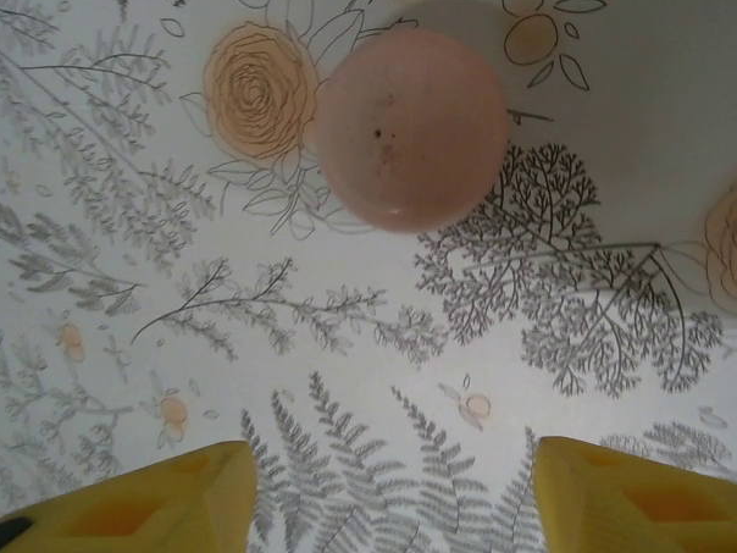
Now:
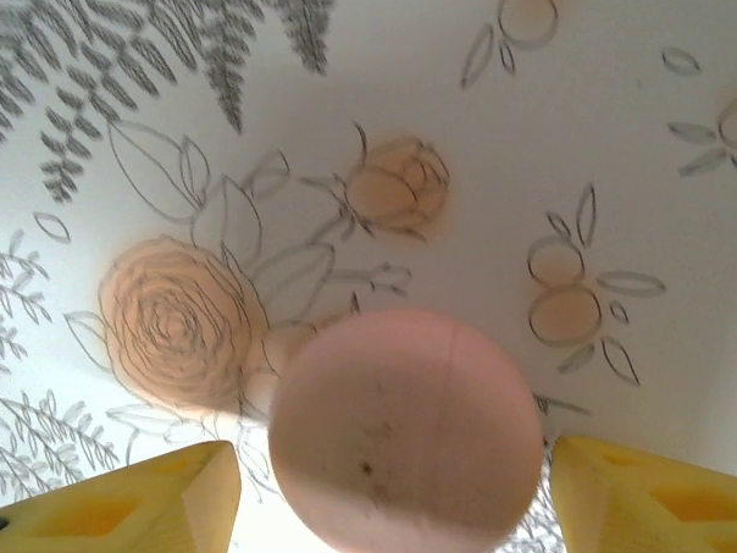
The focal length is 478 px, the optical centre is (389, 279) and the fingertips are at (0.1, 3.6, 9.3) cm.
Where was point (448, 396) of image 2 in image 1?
[430, 70]
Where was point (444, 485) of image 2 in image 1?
[429, 137]
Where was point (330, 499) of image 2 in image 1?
[354, 165]
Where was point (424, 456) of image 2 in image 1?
[415, 116]
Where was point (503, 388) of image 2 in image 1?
[472, 69]
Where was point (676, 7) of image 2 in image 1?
out of view
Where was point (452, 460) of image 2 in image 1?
[434, 117]
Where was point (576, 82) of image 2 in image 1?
out of view
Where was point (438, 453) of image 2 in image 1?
[424, 112]
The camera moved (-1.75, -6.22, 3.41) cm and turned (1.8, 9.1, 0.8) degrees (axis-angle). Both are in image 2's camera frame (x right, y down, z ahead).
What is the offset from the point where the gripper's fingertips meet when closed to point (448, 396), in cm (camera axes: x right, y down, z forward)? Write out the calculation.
Same point in image 1: (430, 70)
Lens distortion: small
Without the rotation = (430, 70) rotated by (-1.8, -9.1, -0.8) degrees = (351, 88)
Shift in y = 88 - 396 = -308 px
Pixels from centre = 88 - 279 = -191 px
Depth = (focal length × move down - pixels from centre × move ahead) / shift = (478 × (-6.22) - (-191) × 3.41) / (-308) = (-2973.16 - (-651.31)) / (-308) = -2321.85 / (-308) = 7.5 cm
Right of the camera = (x - centre x) × depth / focal length = (448 - 389) × 7.5 / 478 = 0.9 cm
Down from the camera = (y - centre y) × depth / focal length = (396 - 279) × 7.5 / 478 = 1.8 cm
Offset = (right, down, depth) - fingertips = (0.9, 1.8, 7.5) - (0.1, 3.6, 9.3) = (0.8, -1.8, -1.8) cm
Between the fingers? no
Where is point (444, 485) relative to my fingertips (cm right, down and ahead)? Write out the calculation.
Same point in image 1: (429, 137)
Lens distortion: small
Without the rotation = (429, 137) rotated by (-1.8, -9.1, -0.8) degrees = (351, 153)
Shift in y = 153 - 485 = -332 px
Pixels from centre = 153 - 279 = -126 px
Depth = (focal length × move down - pixels from centre × move ahead) / shift = (478 × (-6.22) - (-126) × 3.41) / (-332) = (-2973.16 - (-429.66)) / (-332) = -2543.5 / (-332) = 7.7 cm
Right of the camera = (x - centre x) × depth / focal length = (444 - 389) × 7.7 / 478 = 0.9 cm
Down from the camera = (y - centre y) × depth / focal length = (485 - 279) × 7.7 / 478 = 3.3 cm
Offset = (right, down, depth) - fingertips = (0.9, 3.3, 7.7) - (0.1, 3.6, 9.3) = (0.8, -0.3, -1.6) cm
Between the fingers? yes
